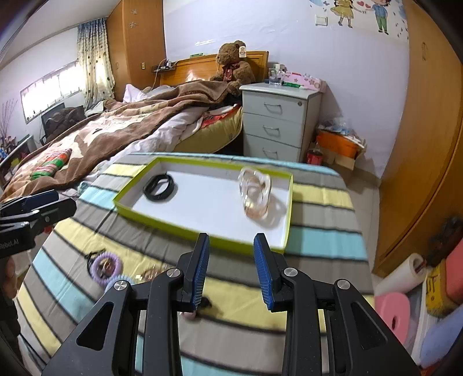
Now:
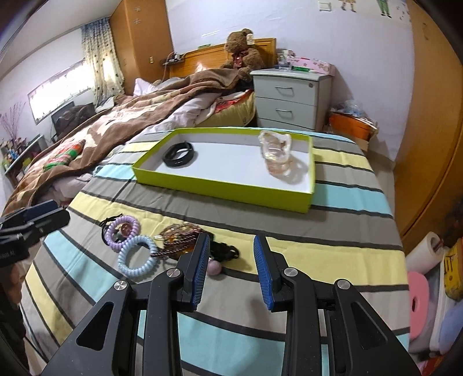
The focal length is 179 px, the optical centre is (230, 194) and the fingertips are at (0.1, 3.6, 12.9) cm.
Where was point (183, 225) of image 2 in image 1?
[162, 267]
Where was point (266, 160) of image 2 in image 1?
[244, 205]
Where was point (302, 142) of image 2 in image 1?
[283, 180]
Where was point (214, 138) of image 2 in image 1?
[195, 170]
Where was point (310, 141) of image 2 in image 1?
[291, 180]
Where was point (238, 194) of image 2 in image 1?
[215, 240]
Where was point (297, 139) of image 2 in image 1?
[279, 176]
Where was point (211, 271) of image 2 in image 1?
[187, 317]
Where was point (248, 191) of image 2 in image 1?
[224, 238]
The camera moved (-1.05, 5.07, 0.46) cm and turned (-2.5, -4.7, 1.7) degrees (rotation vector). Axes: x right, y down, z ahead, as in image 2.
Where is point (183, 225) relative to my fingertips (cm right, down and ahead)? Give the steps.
Match in image 1: (162, 267)
Lens distortion: too large to triangulate
Estimated depth ≈ 20.4 cm
Right of the camera ≈ -5.5 cm
Down from the camera ≈ 3.7 cm
Offset = (right, down, depth) - fingertips = (-5.5, 3.7, 20.4) - (0.1, 3.6, 12.9) = (-5.6, 0.1, 7.5) cm
Would closing now pinch that exact spot? no
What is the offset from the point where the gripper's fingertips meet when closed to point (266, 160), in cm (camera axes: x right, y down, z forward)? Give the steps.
Match in image 1: (244, 205)
Lens distortion: small
Corrected for the turn = (244, 205) rotated by (2.5, 4.7, -1.7) degrees = (259, 197)
Parallax in y = 197 - 160 = 37 px
Pixels from centre = 197 - 194 = 3 px
Depth = (focal length × move down - pixels from centre × move ahead) / parallax = (179 × 5.07 - 3 × 0.46) / 37 = (907.53 - 1.38) / 37 = 906.15 / 37 = 24.5 cm
Right of the camera ≈ 5.1 cm
Down from the camera ≈ -4.8 cm
Offset = (right, down, depth) - fingertips = (5.1, -4.8, 24.5) - (0.1, 3.6, 12.9) = (5.0, -8.4, 11.6) cm
Would closing now pinch that exact spot? no
